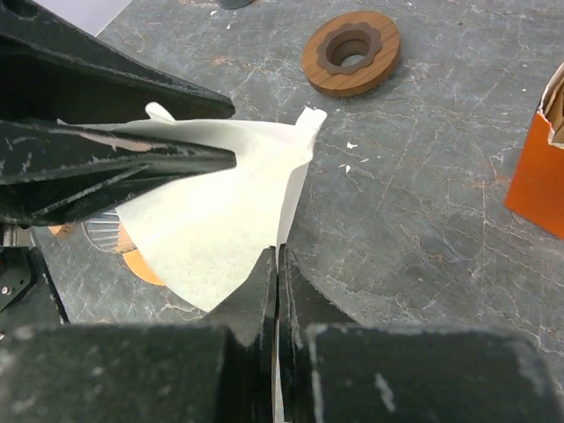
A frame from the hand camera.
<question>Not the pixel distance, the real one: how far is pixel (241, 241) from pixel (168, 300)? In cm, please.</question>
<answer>About 26 centimeters.</answer>
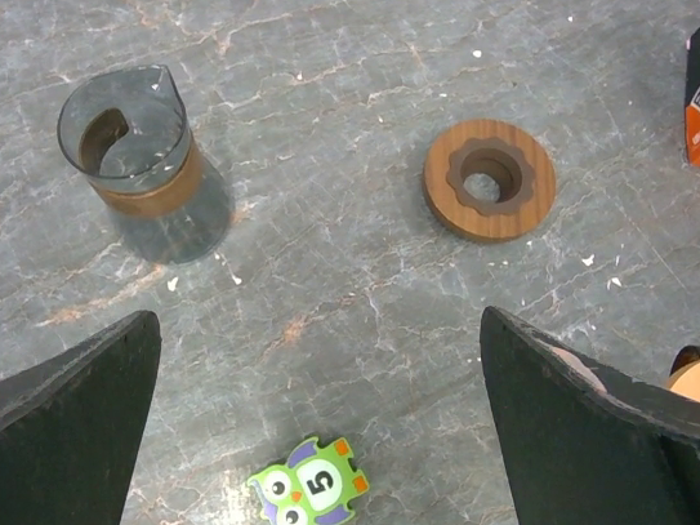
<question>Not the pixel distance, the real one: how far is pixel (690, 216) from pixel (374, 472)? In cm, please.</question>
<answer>About 32 centimeters.</answer>
